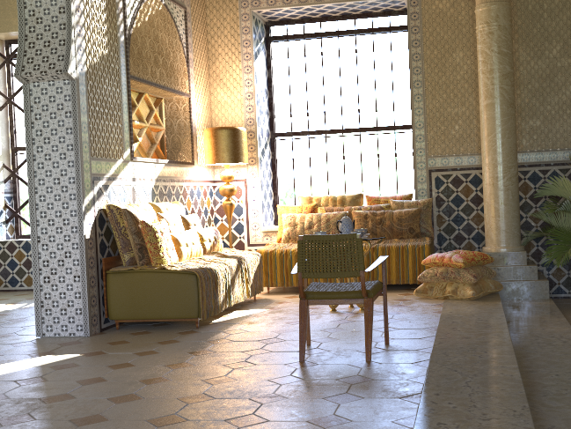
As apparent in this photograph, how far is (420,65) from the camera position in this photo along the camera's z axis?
44.1 feet

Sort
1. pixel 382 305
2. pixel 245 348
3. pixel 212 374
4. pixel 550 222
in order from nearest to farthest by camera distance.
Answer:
pixel 212 374
pixel 245 348
pixel 382 305
pixel 550 222

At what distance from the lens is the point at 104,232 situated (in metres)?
10.1

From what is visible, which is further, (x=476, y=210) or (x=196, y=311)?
(x=476, y=210)

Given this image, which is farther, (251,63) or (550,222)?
(251,63)

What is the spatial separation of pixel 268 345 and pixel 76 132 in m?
3.52

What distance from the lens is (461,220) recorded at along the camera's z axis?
13.4 meters

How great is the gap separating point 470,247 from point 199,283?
18.6 ft

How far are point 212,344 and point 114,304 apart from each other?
1.88 meters

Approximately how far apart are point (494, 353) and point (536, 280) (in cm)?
499

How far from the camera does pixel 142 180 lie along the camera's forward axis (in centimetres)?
1133

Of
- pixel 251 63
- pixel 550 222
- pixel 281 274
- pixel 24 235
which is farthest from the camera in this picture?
pixel 24 235

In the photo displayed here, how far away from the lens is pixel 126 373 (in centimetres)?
738

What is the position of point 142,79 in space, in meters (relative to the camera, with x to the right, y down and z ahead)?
(-2.06, -1.94, 11.39)

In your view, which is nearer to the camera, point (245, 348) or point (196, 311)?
point (245, 348)

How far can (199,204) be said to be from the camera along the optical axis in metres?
13.6

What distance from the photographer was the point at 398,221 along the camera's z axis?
12846 millimetres

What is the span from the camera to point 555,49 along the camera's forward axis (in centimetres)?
1292

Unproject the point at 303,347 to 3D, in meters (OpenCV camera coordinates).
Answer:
(0.17, 1.28, 7.50)

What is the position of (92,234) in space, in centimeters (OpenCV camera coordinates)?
(-238, 25, 982)

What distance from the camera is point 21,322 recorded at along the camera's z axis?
36.5ft

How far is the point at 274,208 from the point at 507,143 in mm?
4831

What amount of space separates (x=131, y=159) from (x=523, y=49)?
269 inches
